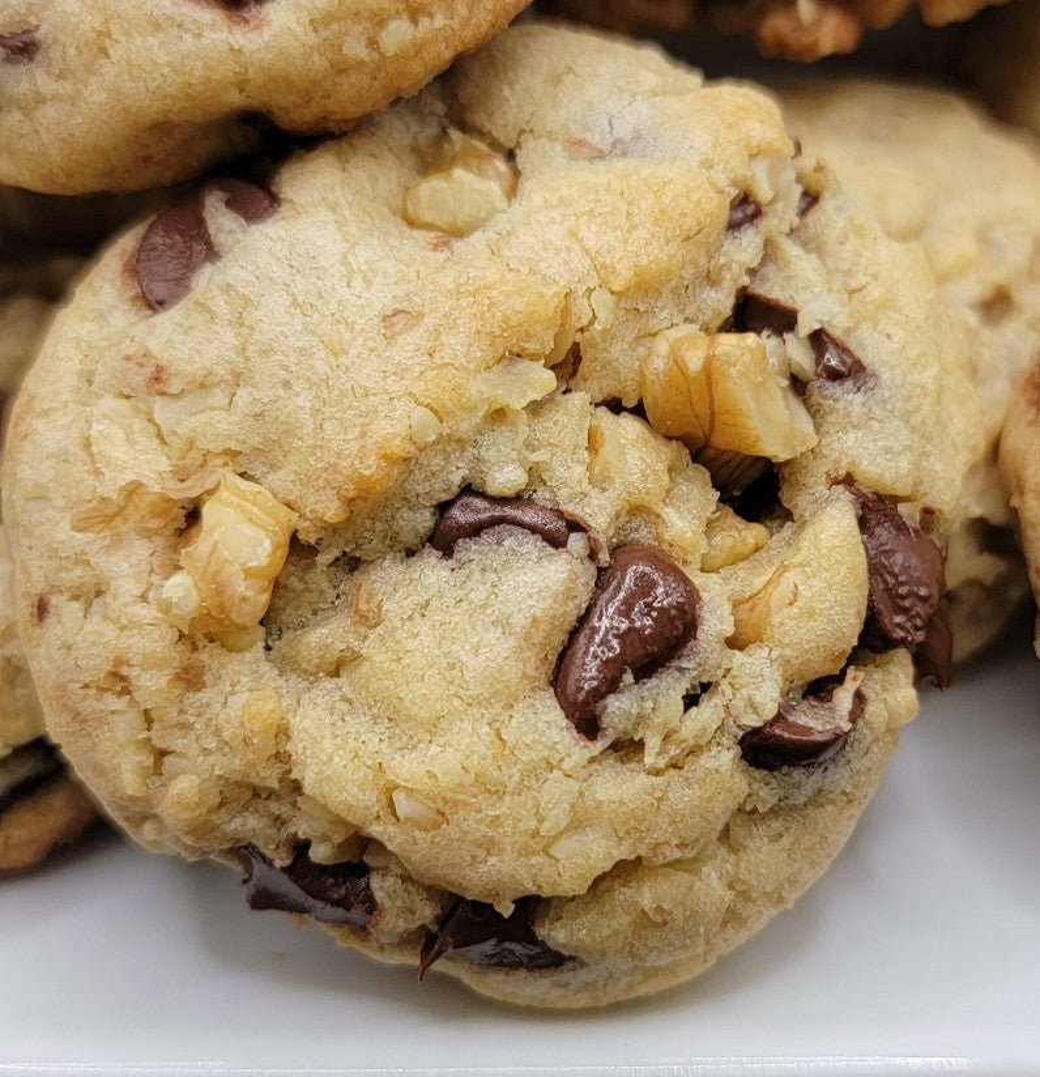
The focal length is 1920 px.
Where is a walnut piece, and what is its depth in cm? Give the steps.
Position in the image: (230, 563)
Opposite edges: (205, 634), (259, 485)
Span in the image = sqrt((259 - 205)**2 + (634 - 485)**2) = 158 px
Real span ~ 1.1 cm
Depth = focal length * real span / span in the image = 1920 * 1.1 / 158 = 13.4 cm
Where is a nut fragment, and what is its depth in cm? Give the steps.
Position in the image: (809, 595)
Opposite edges: (784, 676), (847, 496)
Span in the image = sqrt((847 - 784)**2 + (676 - 496)**2) = 191 px
Real span ~ 1.4 cm
Depth = focal length * real span / span in the image = 1920 * 1.4 / 191 = 14.1 cm
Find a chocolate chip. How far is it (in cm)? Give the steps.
Position in the image: (625, 631)
Opposite edges: (567, 716), (672, 562)
Span in the image = sqrt((672 - 567)**2 + (716 - 562)**2) = 186 px
Real span ~ 1.3 cm
Depth = focal length * real span / span in the image = 1920 * 1.3 / 186 = 13.4 cm
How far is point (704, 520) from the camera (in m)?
0.145
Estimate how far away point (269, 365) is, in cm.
14.0
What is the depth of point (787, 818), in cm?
14.3
